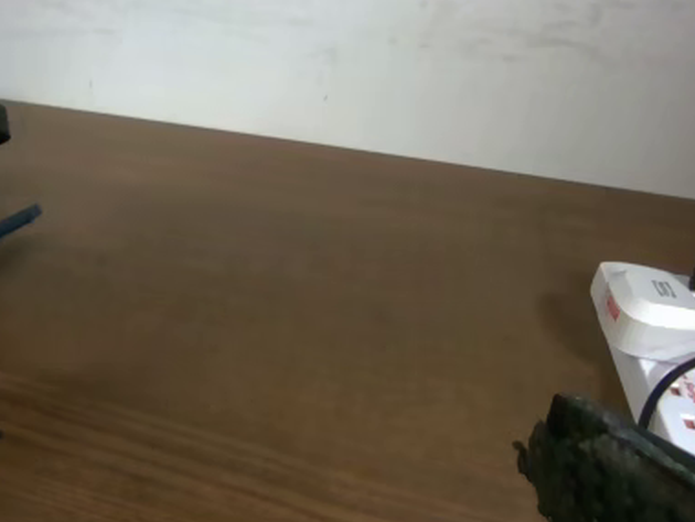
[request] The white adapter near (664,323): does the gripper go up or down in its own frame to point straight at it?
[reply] Down
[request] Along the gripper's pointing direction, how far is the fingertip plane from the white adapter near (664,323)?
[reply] ~0.191 meters
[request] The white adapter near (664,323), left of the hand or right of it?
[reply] Right
